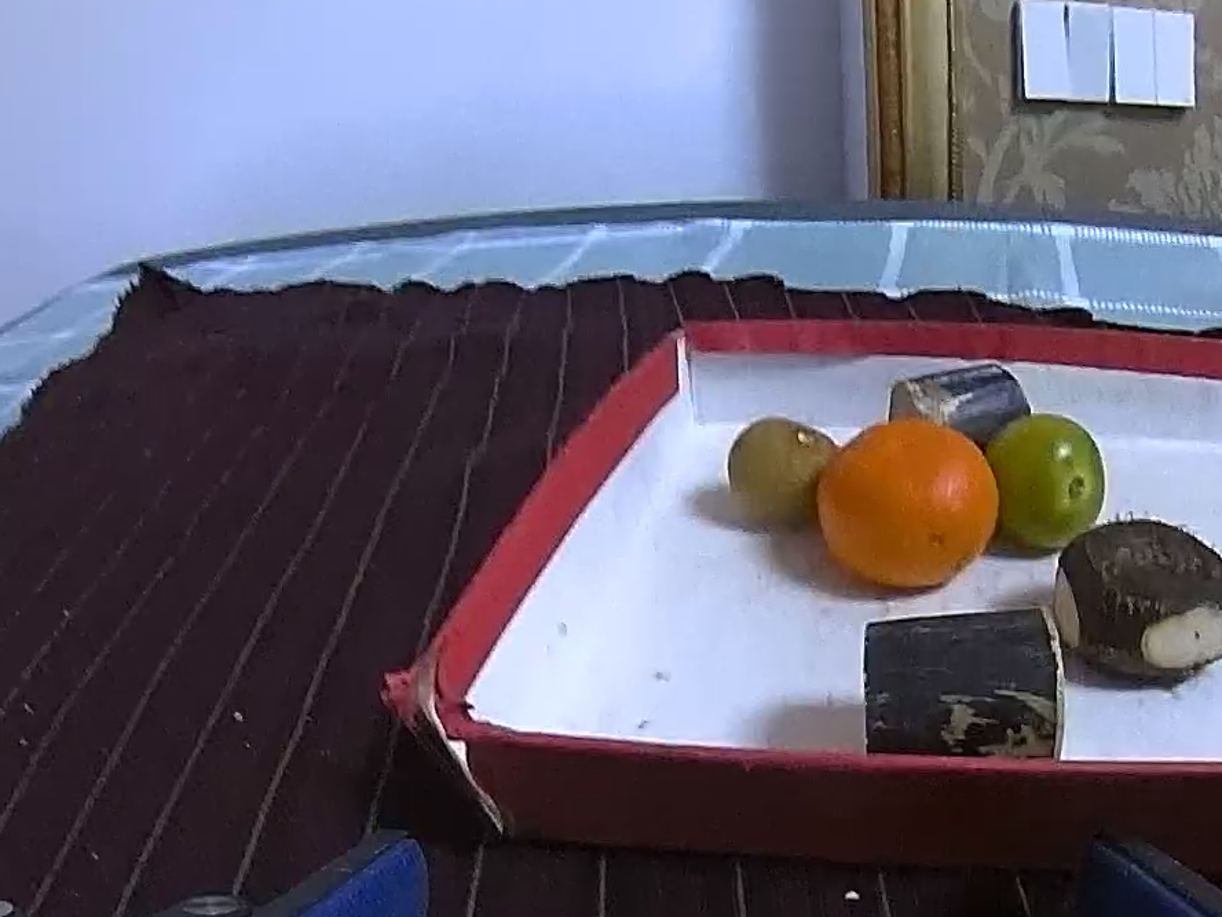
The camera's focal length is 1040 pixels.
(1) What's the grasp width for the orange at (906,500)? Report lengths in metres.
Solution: about 0.043 m
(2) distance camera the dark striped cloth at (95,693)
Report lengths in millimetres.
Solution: about 231 mm
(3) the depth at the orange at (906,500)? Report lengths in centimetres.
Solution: about 23.9 cm
